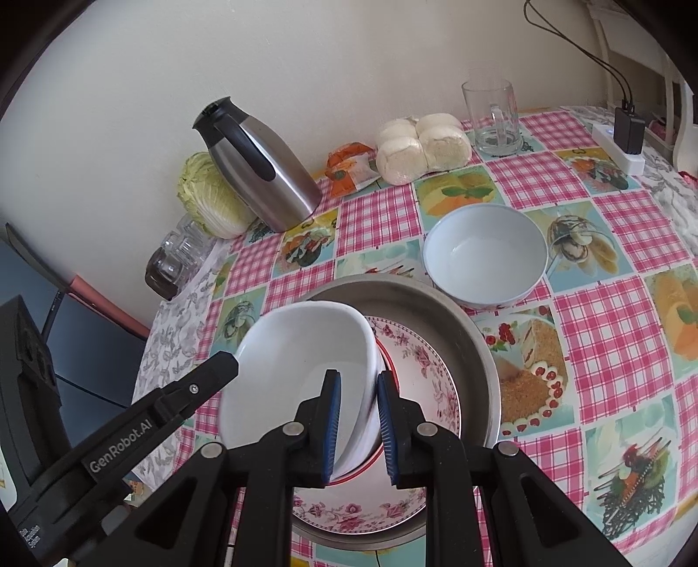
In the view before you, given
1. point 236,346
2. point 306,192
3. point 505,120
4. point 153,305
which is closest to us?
point 505,120

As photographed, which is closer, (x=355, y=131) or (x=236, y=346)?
(x=236, y=346)

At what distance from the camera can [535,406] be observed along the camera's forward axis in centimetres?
17.5

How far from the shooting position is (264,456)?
6.4 centimetres

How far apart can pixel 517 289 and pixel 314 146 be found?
0.529 m

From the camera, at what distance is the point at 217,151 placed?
1.123 feet

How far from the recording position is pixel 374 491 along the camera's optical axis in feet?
0.574

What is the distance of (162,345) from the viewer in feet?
1.741

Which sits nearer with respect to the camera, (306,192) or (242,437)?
(242,437)

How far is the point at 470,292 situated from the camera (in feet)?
0.744

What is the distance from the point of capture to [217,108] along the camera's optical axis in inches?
11.28

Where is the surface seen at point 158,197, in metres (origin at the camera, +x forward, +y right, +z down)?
(0.602, -0.592, -0.333)

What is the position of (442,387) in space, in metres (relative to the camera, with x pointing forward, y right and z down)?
(0.182, 0.064, 0.058)

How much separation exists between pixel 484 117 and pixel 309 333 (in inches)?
14.82

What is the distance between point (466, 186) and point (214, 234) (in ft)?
1.701

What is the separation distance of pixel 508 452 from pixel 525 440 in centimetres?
15.5

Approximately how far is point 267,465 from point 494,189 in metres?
0.373

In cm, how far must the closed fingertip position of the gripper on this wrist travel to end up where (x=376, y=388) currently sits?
1.7

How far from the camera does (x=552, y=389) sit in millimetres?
174

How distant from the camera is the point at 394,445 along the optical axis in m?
0.074

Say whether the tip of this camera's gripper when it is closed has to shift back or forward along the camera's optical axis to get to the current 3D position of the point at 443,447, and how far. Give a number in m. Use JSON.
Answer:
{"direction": "back", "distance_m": 0.061}

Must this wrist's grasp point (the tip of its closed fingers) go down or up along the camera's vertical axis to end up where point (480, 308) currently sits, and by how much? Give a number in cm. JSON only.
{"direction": "up", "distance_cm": 3.6}

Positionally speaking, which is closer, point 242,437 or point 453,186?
point 242,437

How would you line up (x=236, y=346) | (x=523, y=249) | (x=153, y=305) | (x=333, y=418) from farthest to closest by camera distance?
(x=153, y=305) → (x=236, y=346) → (x=523, y=249) → (x=333, y=418)

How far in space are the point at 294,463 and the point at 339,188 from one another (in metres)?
0.422

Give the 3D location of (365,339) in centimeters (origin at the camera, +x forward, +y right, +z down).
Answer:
(13.4, 0.6, 1.6)

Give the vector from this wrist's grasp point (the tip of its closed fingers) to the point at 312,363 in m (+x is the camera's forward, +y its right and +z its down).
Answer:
(0.051, -0.030, 0.001)
